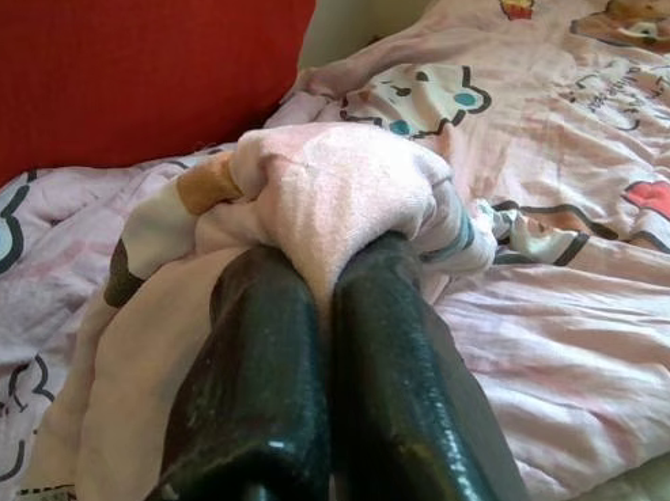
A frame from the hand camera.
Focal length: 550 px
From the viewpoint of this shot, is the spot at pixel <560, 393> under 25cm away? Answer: no
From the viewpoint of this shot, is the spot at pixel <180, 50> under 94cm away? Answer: yes
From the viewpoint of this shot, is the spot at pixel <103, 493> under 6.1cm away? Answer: no
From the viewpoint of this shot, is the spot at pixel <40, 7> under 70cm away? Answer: yes
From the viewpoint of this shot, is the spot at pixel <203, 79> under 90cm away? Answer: yes
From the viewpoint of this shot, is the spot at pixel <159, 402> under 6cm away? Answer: no
